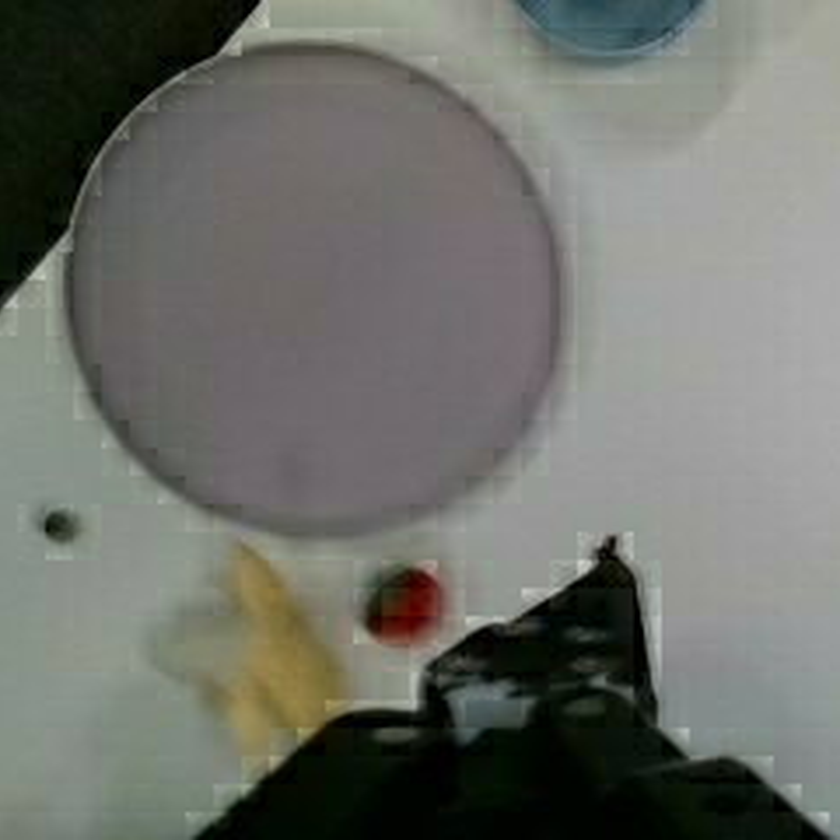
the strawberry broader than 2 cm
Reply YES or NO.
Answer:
YES.
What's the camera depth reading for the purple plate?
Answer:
Roughly 47 cm.
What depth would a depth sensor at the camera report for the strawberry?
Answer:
Roughly 52 cm.
